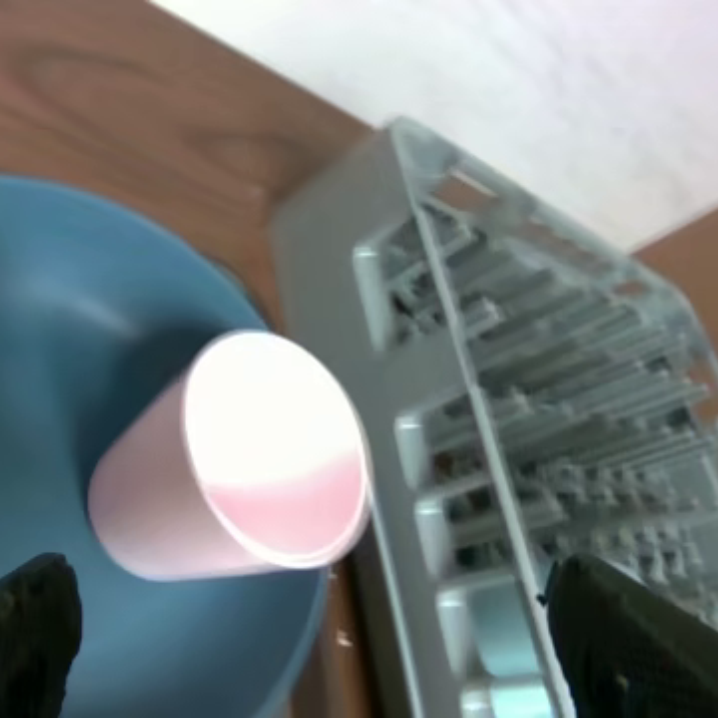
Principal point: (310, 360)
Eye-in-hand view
Position of the pinkish-white cup w.r.t. the fingertips, camera axes x forward, y left, z up, in m.
(0.141, 0.022, 0.002)
